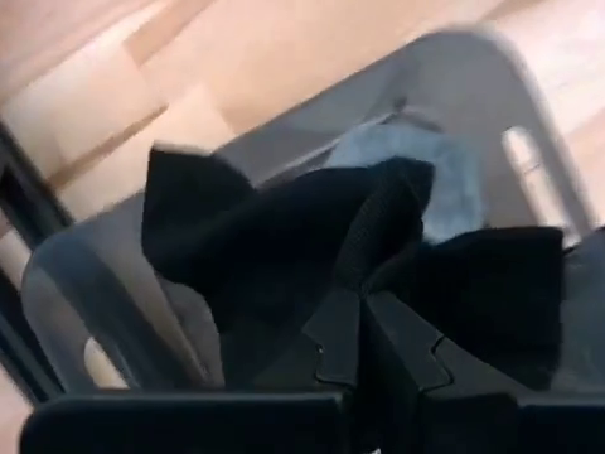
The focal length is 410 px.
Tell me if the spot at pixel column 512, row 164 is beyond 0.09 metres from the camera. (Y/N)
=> Y
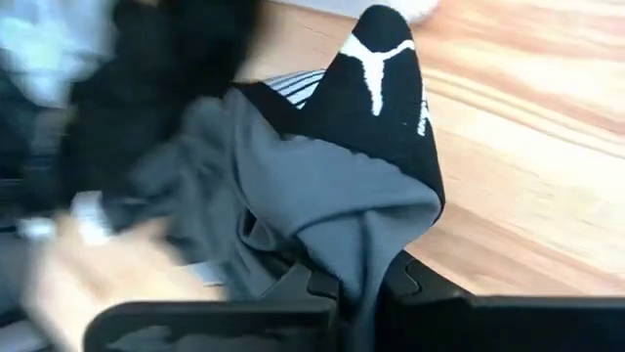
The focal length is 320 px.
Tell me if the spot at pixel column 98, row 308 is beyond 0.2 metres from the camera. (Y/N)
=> Y
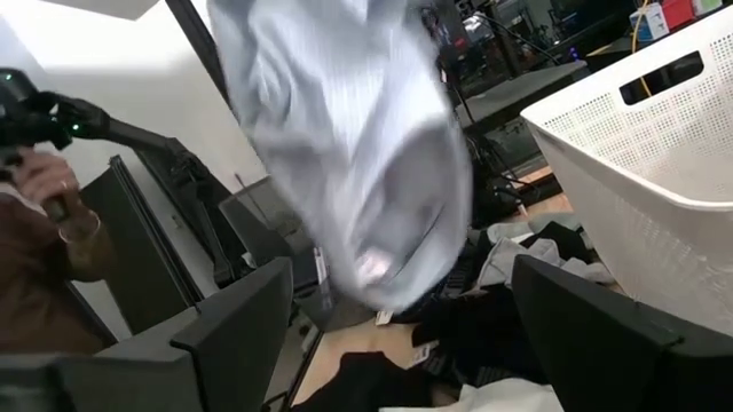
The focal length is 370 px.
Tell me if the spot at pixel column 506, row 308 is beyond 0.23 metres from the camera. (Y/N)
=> Y
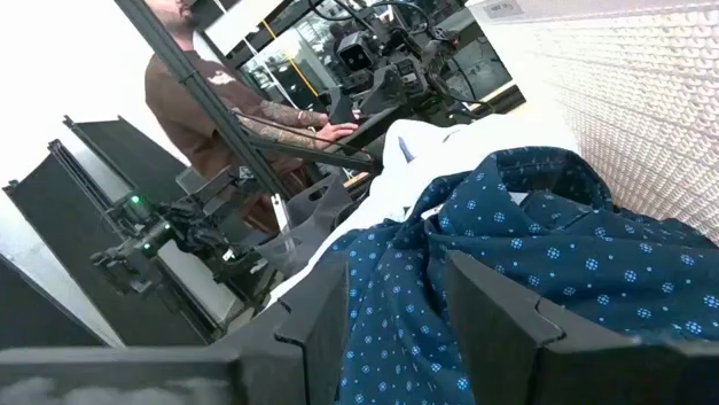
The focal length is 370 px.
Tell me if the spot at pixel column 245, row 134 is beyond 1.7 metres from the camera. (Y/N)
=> N
